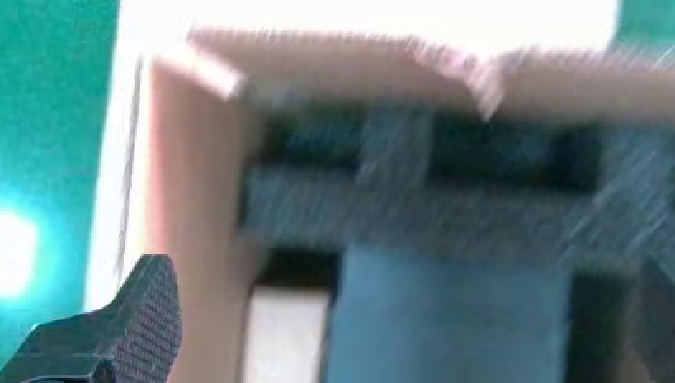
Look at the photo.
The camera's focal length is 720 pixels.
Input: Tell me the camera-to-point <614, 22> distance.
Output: 0.458 m
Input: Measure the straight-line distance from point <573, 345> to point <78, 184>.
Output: 0.355 m
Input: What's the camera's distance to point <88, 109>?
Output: 0.498 m
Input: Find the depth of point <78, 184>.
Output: 0.496 m
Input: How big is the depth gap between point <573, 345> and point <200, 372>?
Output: 0.096 m
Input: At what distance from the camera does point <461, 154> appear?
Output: 0.426 m
